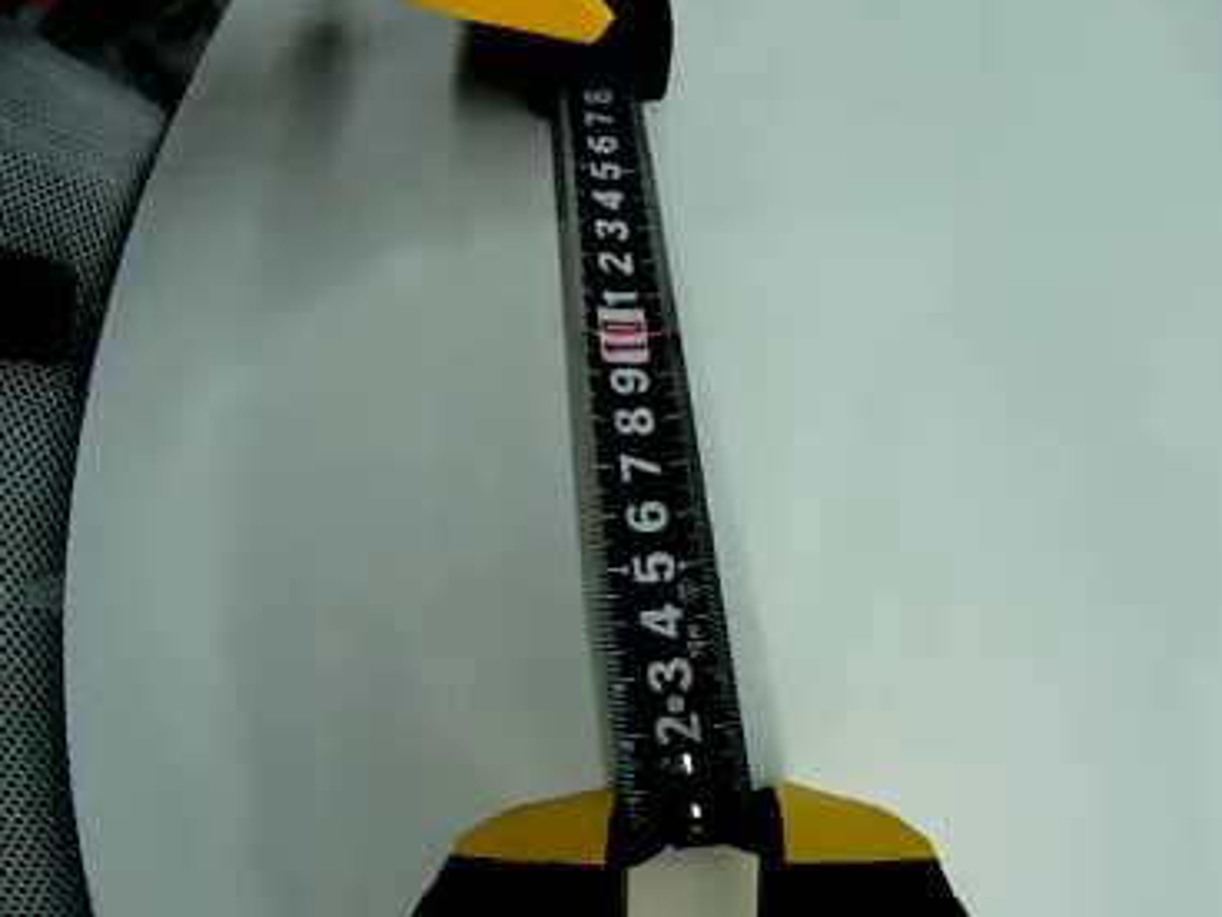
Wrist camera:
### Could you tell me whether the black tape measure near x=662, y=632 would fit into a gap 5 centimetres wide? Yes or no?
yes

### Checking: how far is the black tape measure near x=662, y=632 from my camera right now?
11.8 centimetres

